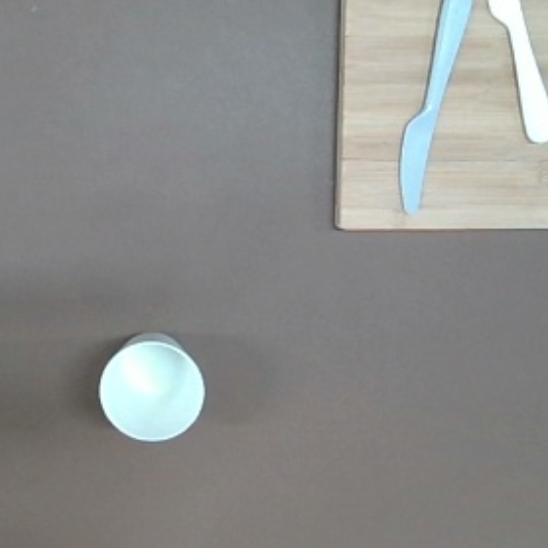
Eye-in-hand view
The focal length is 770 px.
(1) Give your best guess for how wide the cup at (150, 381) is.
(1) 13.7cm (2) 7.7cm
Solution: (2) 7.7cm
